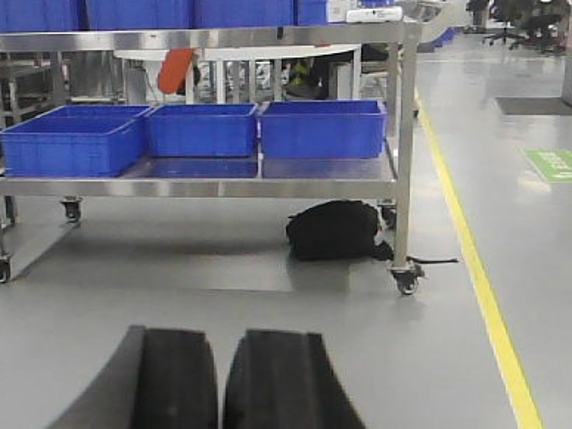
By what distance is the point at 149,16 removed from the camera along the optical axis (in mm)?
2187

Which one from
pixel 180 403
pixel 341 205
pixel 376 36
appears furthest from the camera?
pixel 341 205

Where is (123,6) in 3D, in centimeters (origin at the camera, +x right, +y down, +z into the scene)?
(-49.3, -63.2, 217.9)

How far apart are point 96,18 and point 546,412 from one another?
1.655 metres

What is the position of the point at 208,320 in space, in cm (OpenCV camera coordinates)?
(-24.1, 33.2, 225.9)

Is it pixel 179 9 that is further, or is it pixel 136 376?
pixel 179 9

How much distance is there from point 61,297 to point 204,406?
2.434 meters

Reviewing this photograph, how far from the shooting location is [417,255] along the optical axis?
9.071 feet

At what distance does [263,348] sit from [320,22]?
6.986ft

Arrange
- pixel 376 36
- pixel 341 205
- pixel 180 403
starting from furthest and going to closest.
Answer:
pixel 341 205, pixel 376 36, pixel 180 403

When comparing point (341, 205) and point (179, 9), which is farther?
point (341, 205)

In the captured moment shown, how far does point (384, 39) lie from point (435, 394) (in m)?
0.977

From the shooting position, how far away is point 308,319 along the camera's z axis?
7.437 feet

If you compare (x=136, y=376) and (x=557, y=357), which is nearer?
(x=136, y=376)

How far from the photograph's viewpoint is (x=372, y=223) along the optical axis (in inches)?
104.13

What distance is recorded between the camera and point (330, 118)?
242.4 centimetres

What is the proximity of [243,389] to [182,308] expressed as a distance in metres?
2.293

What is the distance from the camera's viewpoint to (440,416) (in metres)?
1.817

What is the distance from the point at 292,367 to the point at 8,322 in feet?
7.655

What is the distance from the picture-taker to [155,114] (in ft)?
8.164

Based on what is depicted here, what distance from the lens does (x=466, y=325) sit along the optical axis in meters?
2.238

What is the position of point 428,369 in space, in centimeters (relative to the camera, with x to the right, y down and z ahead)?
(37.4, 41.3, 200.3)

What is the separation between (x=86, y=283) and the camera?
2.493m
